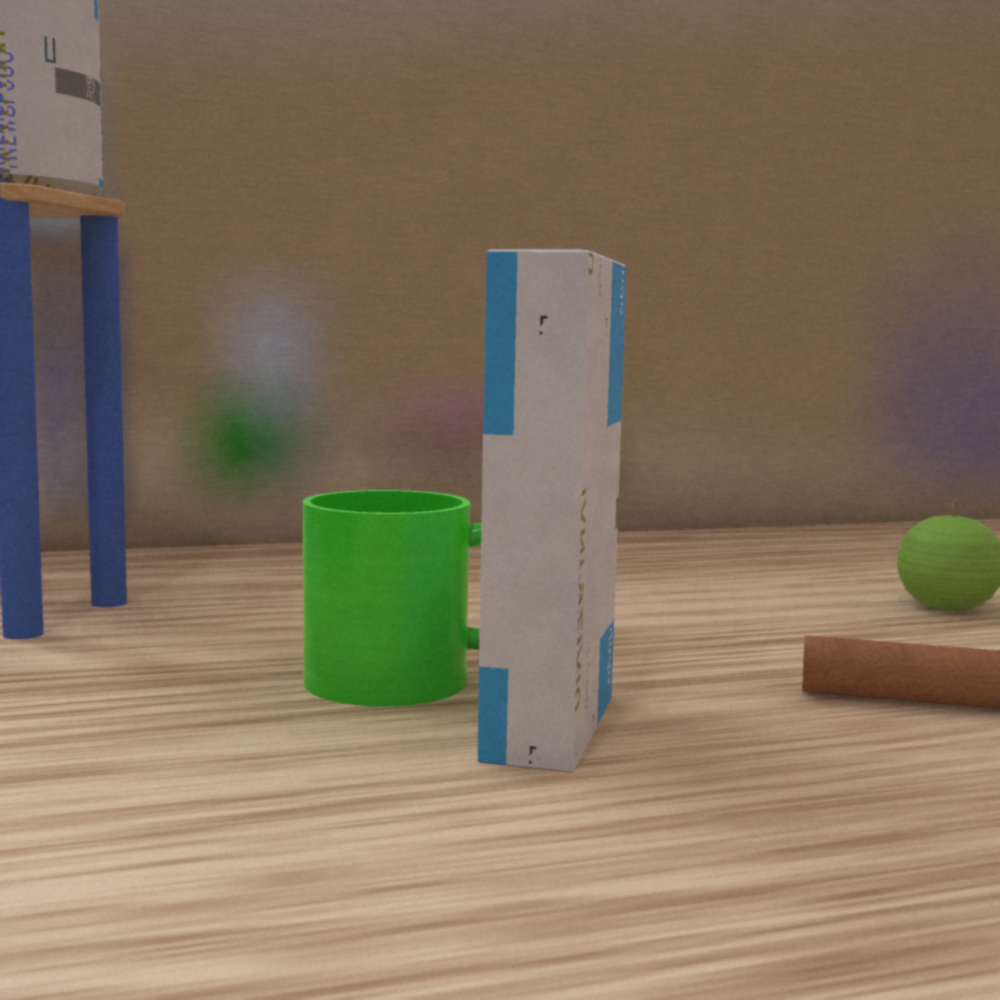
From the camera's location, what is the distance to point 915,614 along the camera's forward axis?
0.69 m

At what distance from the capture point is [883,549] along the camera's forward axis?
2.950ft

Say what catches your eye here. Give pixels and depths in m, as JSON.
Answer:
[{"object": "mug", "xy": [386, 596], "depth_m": 0.496}]

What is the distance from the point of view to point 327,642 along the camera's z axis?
1.660 ft

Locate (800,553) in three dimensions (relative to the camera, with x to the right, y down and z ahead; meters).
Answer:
(0.220, 0.039, 0.876)

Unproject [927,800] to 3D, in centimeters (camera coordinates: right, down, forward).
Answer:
(14.8, 10.4, 41.3)

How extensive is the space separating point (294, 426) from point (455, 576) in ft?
1.26

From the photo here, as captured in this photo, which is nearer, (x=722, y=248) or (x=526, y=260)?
(x=526, y=260)

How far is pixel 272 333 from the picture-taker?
2.787 ft

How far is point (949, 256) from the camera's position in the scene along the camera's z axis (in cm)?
101.0

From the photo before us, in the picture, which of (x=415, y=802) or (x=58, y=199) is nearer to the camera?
(x=415, y=802)

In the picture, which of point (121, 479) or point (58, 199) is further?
point (121, 479)

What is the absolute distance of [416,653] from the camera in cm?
50.3

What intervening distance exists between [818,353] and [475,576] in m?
0.39

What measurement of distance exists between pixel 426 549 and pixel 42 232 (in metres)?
0.45

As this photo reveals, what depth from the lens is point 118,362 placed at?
2.147 feet

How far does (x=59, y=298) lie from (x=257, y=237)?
13.9 cm

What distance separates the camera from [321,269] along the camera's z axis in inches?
33.61
